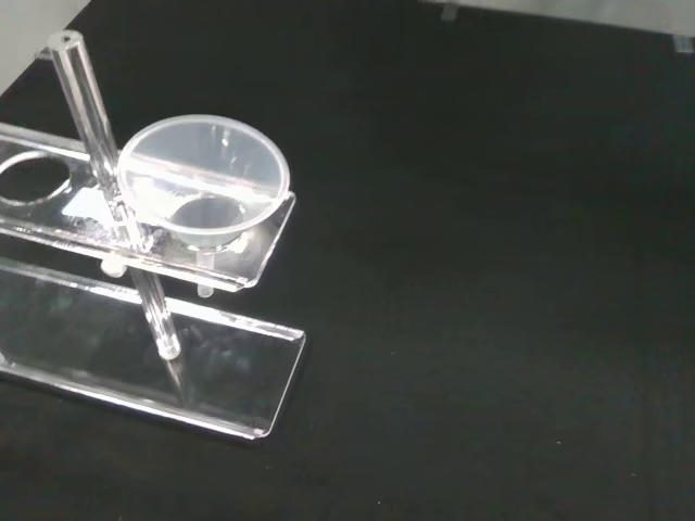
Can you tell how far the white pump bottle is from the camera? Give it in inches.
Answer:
I can't tell, because I don't see any white pump bottle.
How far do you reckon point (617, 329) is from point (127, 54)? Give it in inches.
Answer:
24.6 inches
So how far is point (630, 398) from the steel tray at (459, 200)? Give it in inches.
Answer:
I can't find the steel tray in this picture.
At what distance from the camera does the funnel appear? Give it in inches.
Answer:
15.8 inches
